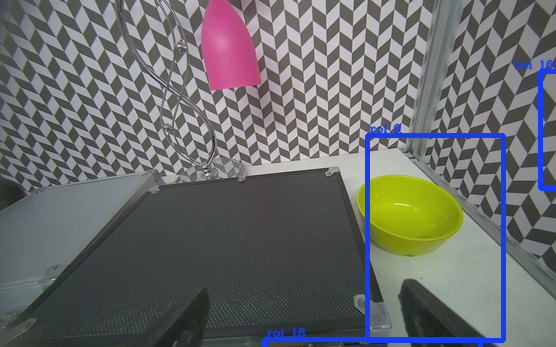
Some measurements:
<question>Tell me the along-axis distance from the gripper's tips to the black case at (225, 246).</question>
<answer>Looks like 9.1 centimeters.</answer>
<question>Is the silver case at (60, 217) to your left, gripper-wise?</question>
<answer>Yes</answer>
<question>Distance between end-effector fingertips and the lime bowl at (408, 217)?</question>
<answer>Estimated at 28.5 centimeters.</answer>
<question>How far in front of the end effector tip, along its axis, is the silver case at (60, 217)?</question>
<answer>Still 16.4 centimeters.</answer>
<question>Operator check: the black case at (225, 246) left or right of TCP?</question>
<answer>Easy: left.</answer>
